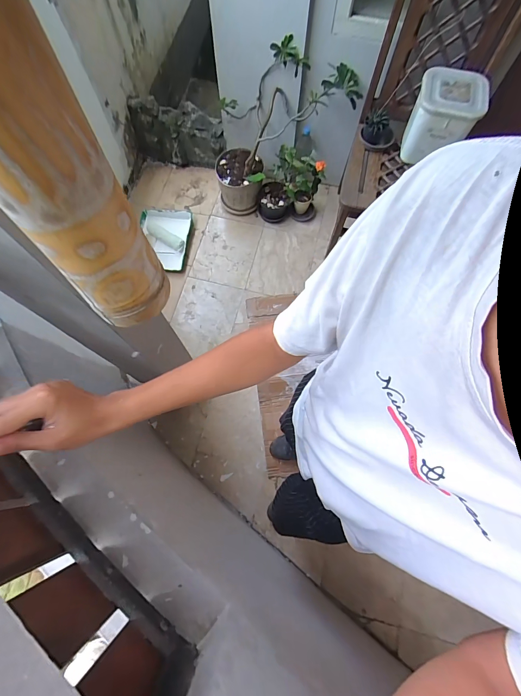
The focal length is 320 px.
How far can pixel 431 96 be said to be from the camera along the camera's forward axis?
41.83 inches

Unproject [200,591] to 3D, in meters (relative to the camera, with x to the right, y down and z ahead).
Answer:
(-0.105, 0.425, 0.558)

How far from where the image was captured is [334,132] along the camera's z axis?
1514mm

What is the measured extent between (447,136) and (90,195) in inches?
52.88

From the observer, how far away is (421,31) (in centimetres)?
104.5

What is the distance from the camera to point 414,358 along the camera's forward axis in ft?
0.806

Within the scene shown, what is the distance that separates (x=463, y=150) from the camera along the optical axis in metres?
0.201

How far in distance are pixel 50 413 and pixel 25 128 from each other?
0.282m

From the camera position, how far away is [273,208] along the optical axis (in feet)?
5.500

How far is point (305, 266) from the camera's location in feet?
5.511

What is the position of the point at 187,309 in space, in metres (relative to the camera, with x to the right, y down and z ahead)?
(-0.368, -0.196, 1.610)

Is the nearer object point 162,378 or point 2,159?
point 2,159

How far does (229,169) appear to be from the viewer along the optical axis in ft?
5.351

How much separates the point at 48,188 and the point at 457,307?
0.233 metres

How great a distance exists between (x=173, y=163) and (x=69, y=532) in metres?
2.029

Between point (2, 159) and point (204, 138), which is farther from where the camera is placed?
point (204, 138)

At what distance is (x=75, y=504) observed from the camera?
599 mm

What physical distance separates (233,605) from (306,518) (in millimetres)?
215

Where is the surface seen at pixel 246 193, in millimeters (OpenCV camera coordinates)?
(-71, -786, 1631)

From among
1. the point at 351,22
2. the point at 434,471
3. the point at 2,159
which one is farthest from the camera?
the point at 351,22

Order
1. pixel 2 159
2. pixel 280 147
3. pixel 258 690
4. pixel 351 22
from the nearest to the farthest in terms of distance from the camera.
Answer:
pixel 2 159 → pixel 258 690 → pixel 351 22 → pixel 280 147

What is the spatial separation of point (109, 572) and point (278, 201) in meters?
1.632

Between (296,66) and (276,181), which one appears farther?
(276,181)
